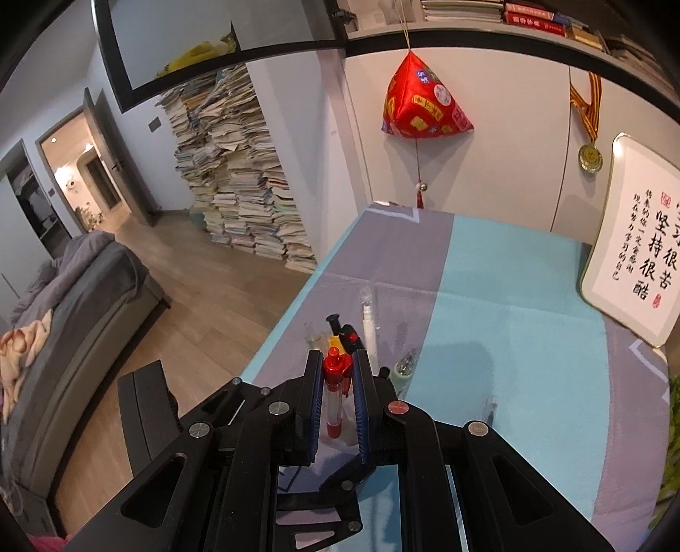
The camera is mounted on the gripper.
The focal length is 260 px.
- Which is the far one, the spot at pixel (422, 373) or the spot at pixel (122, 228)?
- The spot at pixel (122, 228)
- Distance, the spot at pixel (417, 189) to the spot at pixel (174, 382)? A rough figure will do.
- 1144 mm
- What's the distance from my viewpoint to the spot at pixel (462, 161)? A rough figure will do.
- 513 mm
